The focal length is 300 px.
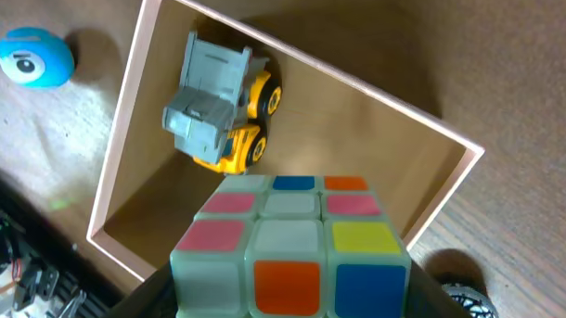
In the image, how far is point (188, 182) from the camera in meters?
0.294

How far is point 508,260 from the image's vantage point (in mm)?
232

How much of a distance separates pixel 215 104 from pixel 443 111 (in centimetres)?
16.4

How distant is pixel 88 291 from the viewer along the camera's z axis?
380 millimetres

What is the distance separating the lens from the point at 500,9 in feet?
0.651

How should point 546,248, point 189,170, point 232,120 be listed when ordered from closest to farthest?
point 232,120 → point 546,248 → point 189,170

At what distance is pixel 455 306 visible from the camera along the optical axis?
0.068 m

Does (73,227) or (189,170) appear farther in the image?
(73,227)

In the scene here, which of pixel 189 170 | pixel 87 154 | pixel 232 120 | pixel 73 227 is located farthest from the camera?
pixel 73 227

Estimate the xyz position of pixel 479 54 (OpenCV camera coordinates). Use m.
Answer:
(0.135, -0.072, 0.208)

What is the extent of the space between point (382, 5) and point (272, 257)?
0.702ft

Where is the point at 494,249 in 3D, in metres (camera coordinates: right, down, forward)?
(0.162, 0.070, 0.233)

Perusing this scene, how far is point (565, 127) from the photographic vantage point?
0.665ft

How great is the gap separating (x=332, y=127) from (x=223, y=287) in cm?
19.4

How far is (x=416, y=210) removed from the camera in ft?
0.803

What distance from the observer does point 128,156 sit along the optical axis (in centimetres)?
21.7

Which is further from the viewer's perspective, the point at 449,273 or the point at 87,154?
the point at 87,154

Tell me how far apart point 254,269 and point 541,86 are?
0.233 m

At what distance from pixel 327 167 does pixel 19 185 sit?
1.382 feet

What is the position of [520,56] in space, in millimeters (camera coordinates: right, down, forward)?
(157, -68, 201)

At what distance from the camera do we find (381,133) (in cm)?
23.9

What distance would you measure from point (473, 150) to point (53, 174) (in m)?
0.444
